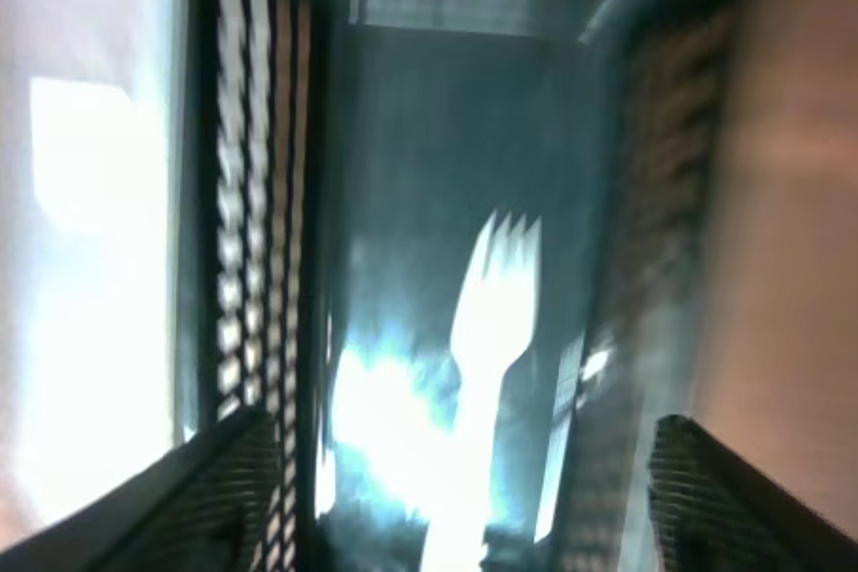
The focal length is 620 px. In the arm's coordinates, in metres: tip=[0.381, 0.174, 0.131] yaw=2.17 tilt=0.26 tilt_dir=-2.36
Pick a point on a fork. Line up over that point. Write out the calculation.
Fork: at (497, 302)
Spot straight below the gripper: (480, 261)
Gap right in the picture ≈ 0.007 m
Gap up in the picture ≈ -0.017 m
Picture right, in the arm's axes = (cos(yaw), sin(yaw)) = (cos(2.17), sin(2.17)) = (-0.564, 0.826)
Picture up, in the arm's axes = (-sin(yaw), cos(yaw)) = (-0.826, -0.564)
Move = gap right × picture right + gap up × picture up = 0.007 × (-0.564, 0.826) + (-0.017) × (-0.826, -0.564) = (0.010, 0.015) m
New position = tip + move = (0.381, 0.174) + (0.010, 0.015) = (0.391, 0.189) m
Distance to move = √(0.010² + 0.015²) = 0.018 m
Already lined up (within 0.02 m)? 0.018 < 0.02, so yes
